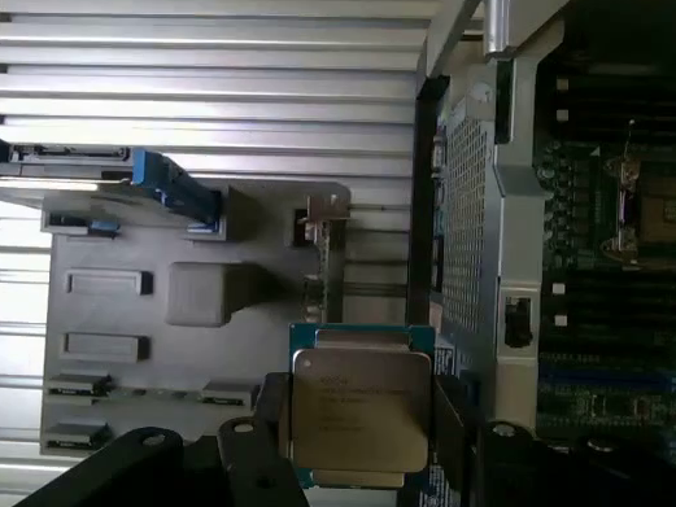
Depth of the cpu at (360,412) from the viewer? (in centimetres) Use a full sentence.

Relative to the camera, the cpu at (360,412) sits at a depth of 14.1 centimetres.

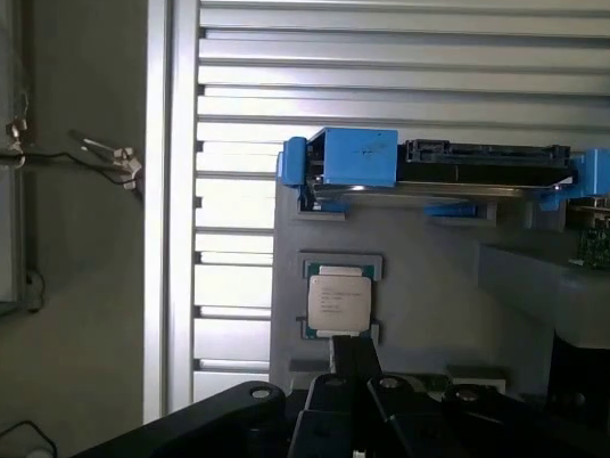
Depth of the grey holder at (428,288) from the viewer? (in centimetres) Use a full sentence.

Relative to the camera, the grey holder at (428,288) sits at a depth of 31.2 centimetres.

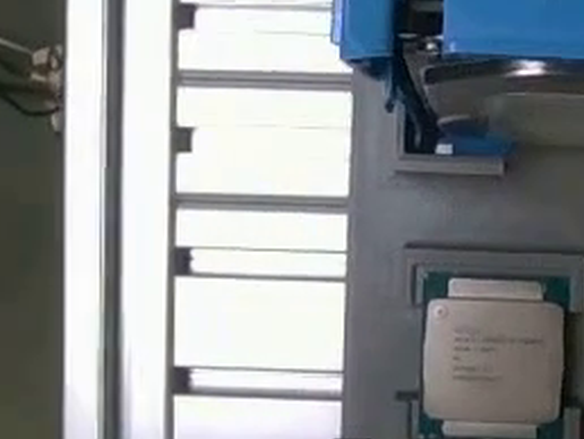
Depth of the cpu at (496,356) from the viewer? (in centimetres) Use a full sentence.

Relative to the camera, the cpu at (496,356) sits at a depth of 26.5 centimetres.

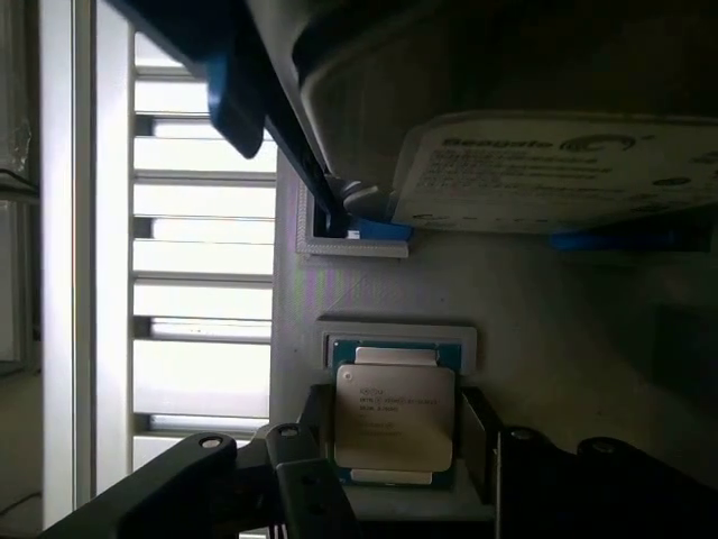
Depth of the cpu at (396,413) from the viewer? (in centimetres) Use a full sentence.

Relative to the camera, the cpu at (396,413) sits at a depth of 15.0 centimetres.

